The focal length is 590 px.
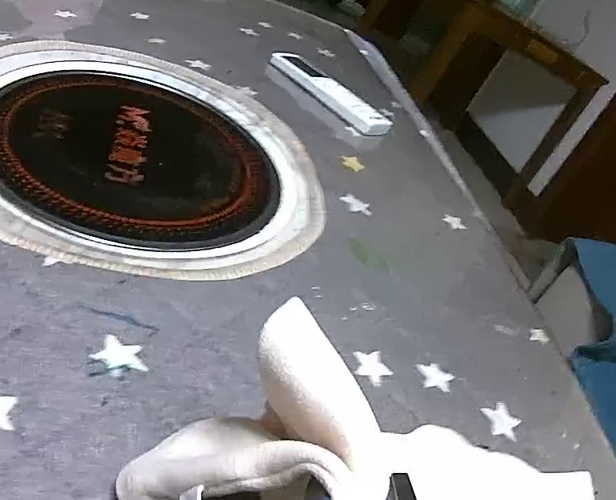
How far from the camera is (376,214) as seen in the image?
0.481 meters

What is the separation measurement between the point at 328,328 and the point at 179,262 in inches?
3.73

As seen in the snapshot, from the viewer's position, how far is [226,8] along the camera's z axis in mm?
783

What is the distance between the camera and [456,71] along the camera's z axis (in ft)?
10.301

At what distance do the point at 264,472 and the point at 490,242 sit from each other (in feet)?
1.428

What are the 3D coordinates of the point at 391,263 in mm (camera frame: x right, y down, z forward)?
(61, 10, 431)

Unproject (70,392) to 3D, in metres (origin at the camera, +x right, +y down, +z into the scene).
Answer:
(-0.104, 0.058, 0.235)

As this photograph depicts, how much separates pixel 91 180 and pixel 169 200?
54mm

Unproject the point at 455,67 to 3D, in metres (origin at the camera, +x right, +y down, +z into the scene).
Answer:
(0.799, -1.043, 3.134)

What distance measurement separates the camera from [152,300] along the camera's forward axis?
30.0cm

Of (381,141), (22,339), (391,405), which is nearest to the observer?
(22,339)

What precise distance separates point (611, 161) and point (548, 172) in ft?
1.022

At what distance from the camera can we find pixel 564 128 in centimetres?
237.5

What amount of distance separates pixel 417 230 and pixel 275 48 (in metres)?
0.356

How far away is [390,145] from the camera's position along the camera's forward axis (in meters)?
0.620

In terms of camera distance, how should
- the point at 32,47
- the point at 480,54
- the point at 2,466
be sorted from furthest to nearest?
the point at 480,54 > the point at 32,47 > the point at 2,466

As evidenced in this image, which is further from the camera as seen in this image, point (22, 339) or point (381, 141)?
point (381, 141)

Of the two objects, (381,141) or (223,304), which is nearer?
(223,304)

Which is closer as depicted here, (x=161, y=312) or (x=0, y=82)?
(x=161, y=312)

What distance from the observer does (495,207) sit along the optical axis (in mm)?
2566

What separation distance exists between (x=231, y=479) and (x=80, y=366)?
0.115 m

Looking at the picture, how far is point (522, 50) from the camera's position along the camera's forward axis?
6.861 ft

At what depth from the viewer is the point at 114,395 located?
0.244 m
